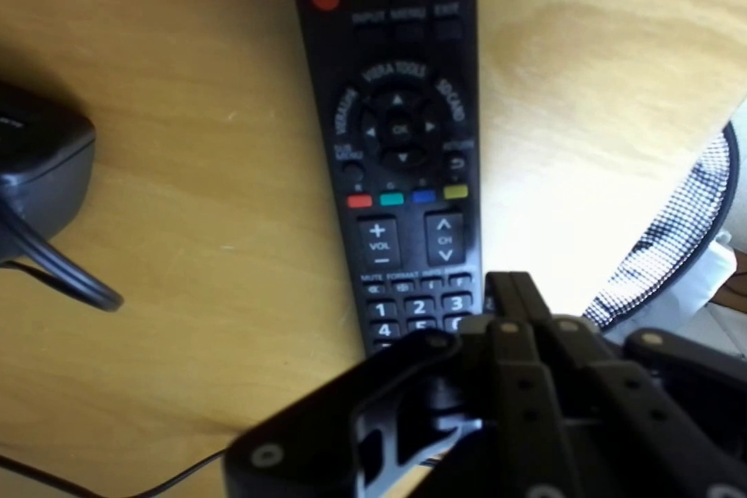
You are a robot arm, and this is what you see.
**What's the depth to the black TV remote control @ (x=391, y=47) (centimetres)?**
The black TV remote control @ (x=391, y=47) sits about 14.5 centimetres away.

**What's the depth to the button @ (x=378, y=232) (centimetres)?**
The button @ (x=378, y=232) sits about 17.8 centimetres away.

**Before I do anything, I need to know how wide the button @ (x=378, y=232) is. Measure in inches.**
I'd put it at 0.5 inches.

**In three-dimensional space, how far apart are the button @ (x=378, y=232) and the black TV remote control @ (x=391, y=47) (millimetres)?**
That's roughly 61 millimetres.

